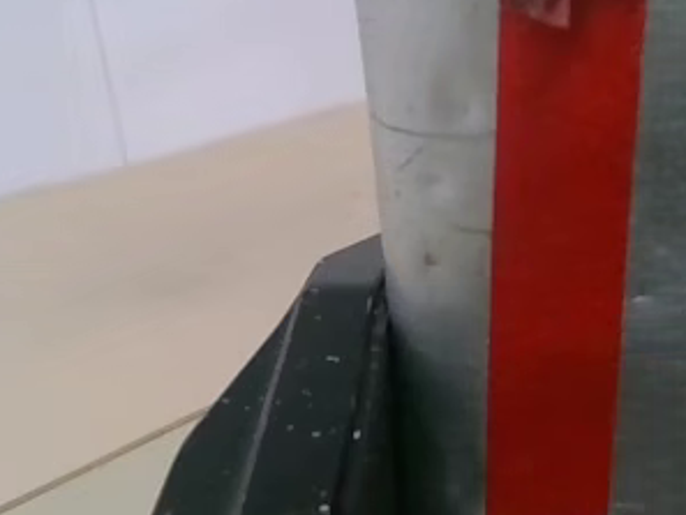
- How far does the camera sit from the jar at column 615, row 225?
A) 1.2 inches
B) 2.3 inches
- B
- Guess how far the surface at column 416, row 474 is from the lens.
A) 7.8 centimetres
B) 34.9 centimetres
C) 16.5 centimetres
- A
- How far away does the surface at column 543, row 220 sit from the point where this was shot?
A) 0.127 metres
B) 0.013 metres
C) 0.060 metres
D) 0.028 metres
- C
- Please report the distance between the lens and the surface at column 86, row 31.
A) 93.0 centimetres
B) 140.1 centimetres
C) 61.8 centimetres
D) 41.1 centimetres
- C
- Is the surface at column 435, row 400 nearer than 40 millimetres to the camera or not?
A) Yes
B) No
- B
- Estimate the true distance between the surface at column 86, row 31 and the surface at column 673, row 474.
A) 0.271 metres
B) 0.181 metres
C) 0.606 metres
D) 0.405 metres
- C
